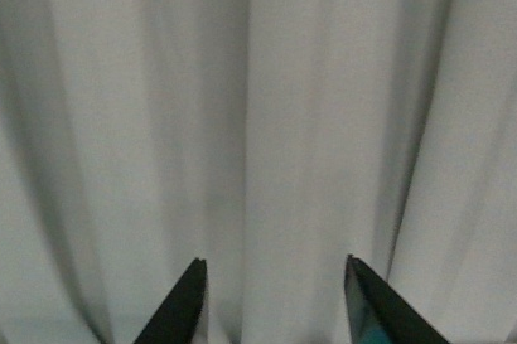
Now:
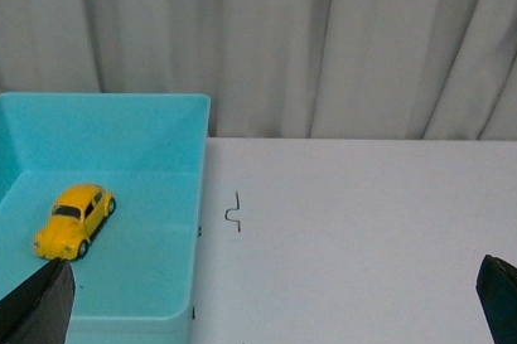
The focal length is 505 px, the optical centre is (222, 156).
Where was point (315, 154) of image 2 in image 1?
hidden
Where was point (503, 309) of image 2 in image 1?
on the gripper
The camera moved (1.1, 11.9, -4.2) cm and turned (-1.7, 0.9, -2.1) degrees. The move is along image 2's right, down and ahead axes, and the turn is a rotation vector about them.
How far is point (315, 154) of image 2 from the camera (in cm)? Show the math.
Match in image 1: hidden, so can't triangulate
Estimated depth ≈ 66.8 cm
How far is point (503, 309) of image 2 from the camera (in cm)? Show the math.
Match in image 1: it moves with the camera, so can't triangulate
Estimated depth ≈ 9.3 cm
